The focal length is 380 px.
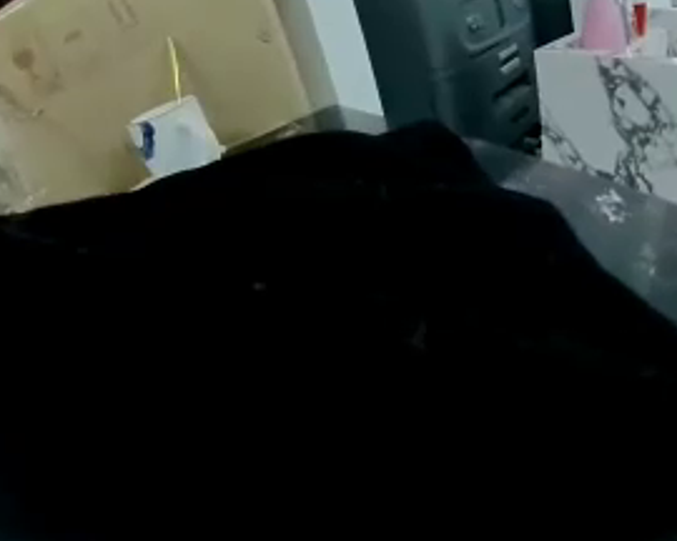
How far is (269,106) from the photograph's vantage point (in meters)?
0.440

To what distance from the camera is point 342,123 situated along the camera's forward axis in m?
0.420

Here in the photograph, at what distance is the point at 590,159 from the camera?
2.108ft

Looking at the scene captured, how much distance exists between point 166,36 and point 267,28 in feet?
0.393

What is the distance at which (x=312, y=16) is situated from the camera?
0.563 metres

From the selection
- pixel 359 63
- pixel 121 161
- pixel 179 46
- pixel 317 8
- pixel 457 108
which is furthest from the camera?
pixel 457 108

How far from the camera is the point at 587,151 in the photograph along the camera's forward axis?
2.088 ft

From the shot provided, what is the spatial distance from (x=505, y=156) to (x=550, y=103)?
536mm

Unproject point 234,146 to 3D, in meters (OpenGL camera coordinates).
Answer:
(-0.129, 0.154, -0.446)

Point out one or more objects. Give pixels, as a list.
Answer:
- loose black cloth (317,334)

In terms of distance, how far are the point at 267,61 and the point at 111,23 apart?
0.187m

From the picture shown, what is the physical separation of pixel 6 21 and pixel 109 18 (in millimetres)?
112

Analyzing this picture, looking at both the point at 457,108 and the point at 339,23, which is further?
the point at 457,108

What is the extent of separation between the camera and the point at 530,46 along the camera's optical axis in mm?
917

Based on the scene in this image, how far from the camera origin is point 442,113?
884 mm

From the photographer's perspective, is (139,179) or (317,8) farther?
(317,8)

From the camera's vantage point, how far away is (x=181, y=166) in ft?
1.062

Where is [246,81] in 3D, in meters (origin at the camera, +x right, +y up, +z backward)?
(-0.105, 0.224, -0.404)
